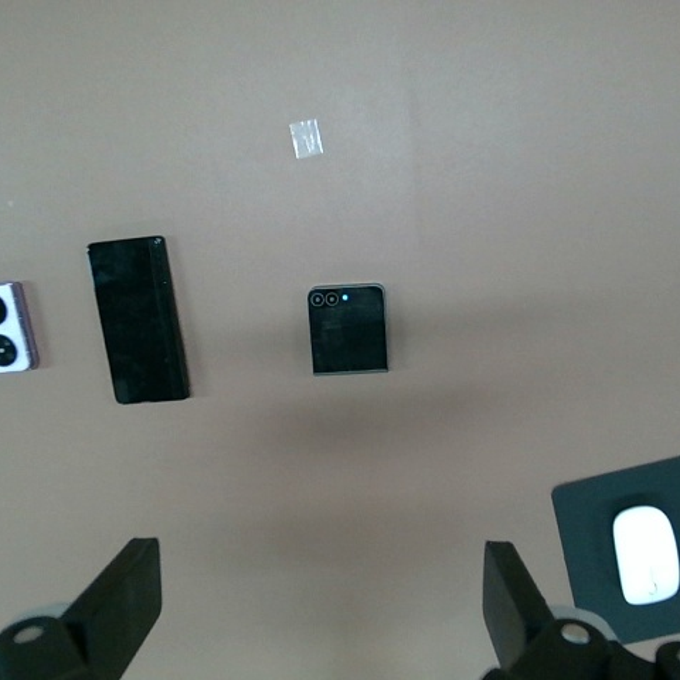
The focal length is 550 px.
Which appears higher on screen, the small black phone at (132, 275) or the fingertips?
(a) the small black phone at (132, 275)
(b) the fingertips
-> a
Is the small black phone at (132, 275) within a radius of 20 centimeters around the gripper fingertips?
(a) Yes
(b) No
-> b
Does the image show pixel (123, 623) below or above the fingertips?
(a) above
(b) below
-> b
